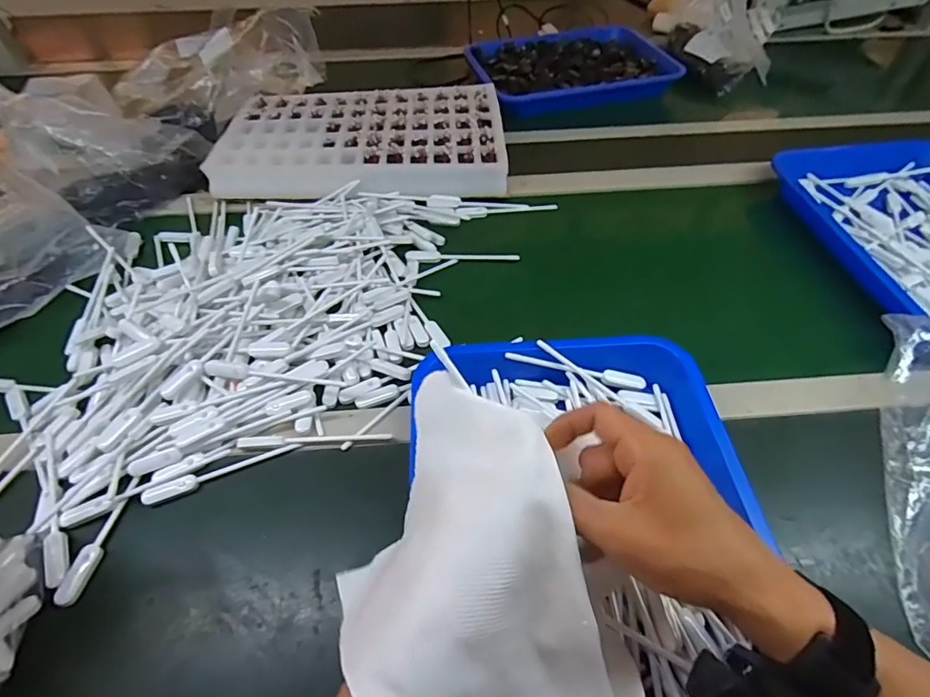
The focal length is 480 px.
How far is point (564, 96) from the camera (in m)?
0.896
